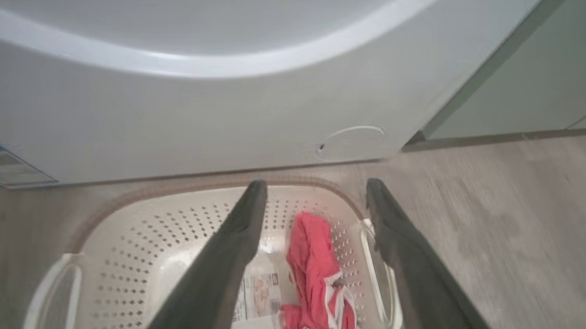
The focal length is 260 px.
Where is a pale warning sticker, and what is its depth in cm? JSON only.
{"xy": [258, 297], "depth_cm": 35.4}
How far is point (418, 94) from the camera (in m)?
0.32
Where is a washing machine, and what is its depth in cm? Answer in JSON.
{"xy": [171, 76], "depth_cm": 23.1}
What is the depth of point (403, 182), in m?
0.52
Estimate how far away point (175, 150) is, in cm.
33.4
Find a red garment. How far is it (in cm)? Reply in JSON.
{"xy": [321, 322], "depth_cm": 29.4}
